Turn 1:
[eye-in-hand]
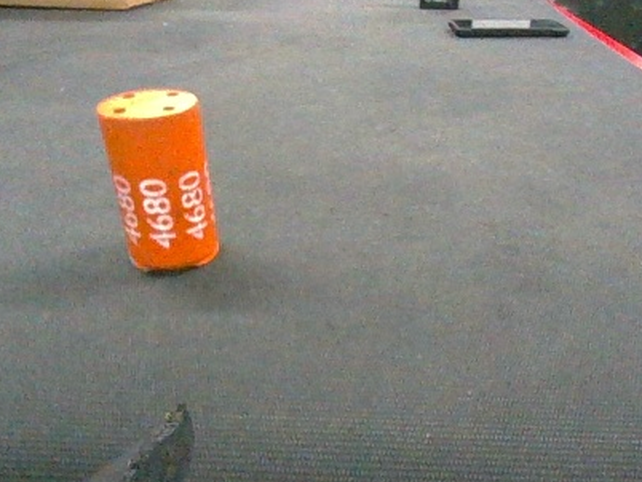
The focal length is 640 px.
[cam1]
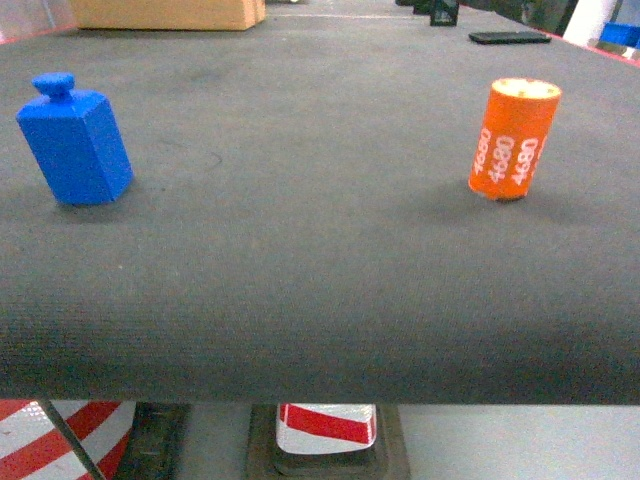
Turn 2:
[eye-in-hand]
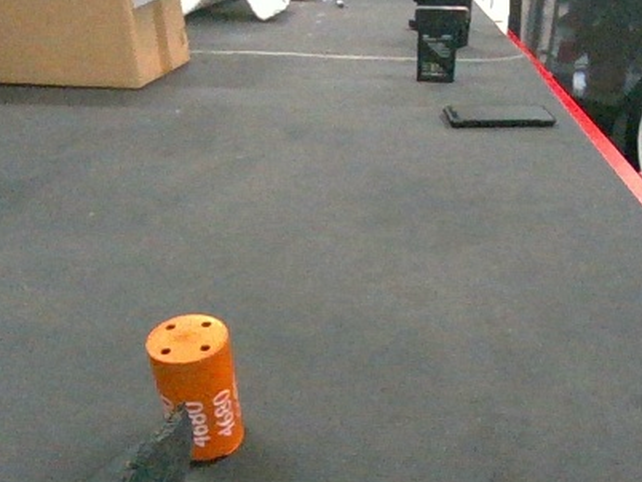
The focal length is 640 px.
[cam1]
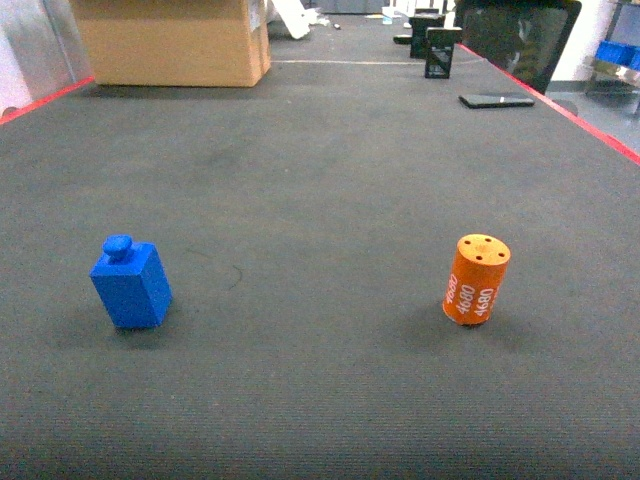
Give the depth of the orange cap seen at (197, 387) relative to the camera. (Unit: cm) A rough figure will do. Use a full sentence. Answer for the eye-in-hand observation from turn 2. From the lens, the orange cap seen at (197, 387) is about 35 cm away.
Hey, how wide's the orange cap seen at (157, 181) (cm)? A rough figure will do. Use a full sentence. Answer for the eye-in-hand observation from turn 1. The orange cap seen at (157, 181) has a width of 4 cm.
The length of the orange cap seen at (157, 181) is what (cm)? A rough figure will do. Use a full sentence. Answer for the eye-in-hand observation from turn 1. Based on the photo, the length of the orange cap seen at (157, 181) is estimated at 9 cm.
